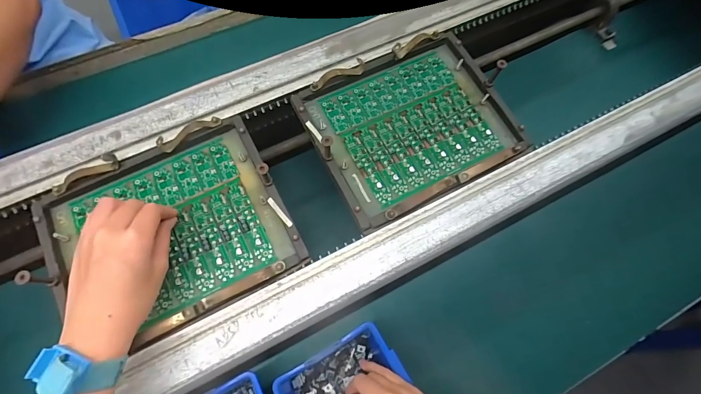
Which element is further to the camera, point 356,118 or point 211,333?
point 356,118

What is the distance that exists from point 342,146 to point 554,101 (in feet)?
1.52

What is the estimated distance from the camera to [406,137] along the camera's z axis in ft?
1.27

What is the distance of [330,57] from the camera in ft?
1.33

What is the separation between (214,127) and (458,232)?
27.7 centimetres

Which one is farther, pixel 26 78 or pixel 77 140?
pixel 26 78

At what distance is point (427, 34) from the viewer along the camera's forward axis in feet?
1.36

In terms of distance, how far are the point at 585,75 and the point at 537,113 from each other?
0.307 feet

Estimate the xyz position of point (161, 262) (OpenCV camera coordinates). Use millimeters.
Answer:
(-161, 56, 292)

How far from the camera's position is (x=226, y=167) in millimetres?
368

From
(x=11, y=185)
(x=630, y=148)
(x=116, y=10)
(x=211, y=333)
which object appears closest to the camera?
(x=211, y=333)

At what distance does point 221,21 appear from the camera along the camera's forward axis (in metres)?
0.50

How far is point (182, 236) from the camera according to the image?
342 mm

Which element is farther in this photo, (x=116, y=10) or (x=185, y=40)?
(x=116, y=10)

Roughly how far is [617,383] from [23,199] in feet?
5.85

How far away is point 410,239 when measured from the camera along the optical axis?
0.34m

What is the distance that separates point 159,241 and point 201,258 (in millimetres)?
48

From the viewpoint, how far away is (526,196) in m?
0.36

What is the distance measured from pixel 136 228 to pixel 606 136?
0.48 meters

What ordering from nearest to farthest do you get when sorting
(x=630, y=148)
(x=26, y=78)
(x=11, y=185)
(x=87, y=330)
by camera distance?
(x=87, y=330), (x=11, y=185), (x=630, y=148), (x=26, y=78)

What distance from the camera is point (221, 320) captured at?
313mm

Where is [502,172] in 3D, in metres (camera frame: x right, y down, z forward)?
(0.164, -0.027, 0.371)

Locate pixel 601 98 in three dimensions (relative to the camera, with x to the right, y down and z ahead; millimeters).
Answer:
(422, -166, 578)
